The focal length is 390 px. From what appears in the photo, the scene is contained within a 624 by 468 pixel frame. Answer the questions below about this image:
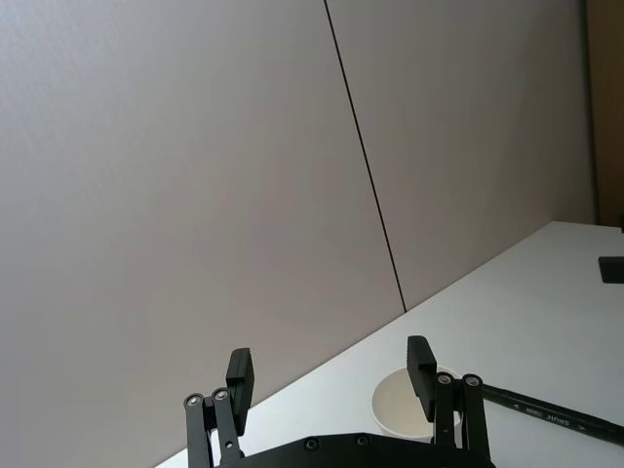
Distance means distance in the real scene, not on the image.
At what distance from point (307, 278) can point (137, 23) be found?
1.290 feet

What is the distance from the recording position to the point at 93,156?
0.436 meters

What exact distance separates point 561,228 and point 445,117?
375mm

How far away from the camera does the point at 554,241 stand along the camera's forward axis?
761 millimetres

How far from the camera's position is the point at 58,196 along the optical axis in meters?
0.426

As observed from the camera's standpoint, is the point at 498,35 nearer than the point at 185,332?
No

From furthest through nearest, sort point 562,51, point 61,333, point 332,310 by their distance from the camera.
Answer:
point 562,51 > point 332,310 > point 61,333

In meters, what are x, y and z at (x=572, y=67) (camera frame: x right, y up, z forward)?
(0.543, 0.336, 0.797)

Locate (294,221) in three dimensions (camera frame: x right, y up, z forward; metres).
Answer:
(-0.027, 0.009, 0.560)

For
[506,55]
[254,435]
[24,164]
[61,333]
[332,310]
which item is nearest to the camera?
[24,164]

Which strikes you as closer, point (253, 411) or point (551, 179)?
point (253, 411)

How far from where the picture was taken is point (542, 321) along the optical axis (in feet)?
1.827

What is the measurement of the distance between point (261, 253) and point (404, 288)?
272mm

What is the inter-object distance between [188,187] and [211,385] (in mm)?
273

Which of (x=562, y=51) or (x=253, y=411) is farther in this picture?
(x=562, y=51)

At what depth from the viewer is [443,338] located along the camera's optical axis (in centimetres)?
57.8

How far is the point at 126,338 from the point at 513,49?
2.642 ft

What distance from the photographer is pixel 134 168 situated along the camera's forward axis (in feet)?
1.499

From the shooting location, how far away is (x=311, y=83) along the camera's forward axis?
1.792 ft

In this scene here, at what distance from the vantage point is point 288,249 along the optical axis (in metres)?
0.560

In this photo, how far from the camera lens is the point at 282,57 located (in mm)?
522

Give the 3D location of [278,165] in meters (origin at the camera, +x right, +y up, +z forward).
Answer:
(-0.049, 0.088, 0.538)

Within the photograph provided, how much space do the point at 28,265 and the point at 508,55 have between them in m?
0.822
